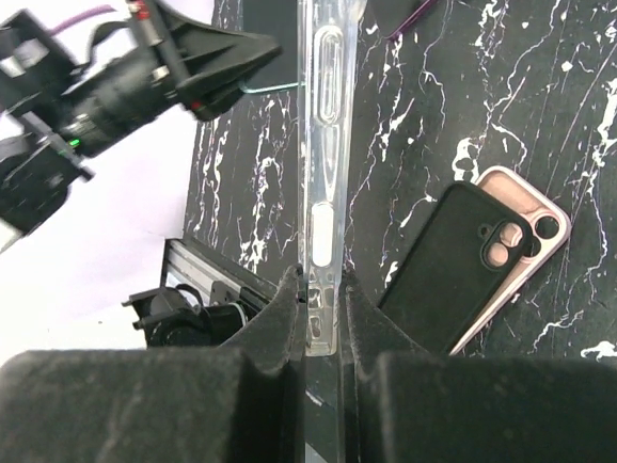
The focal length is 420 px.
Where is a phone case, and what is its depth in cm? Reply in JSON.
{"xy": [446, 281], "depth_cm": 33.0}
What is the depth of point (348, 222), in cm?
43.9
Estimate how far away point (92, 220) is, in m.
0.706
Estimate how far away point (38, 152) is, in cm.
33.4
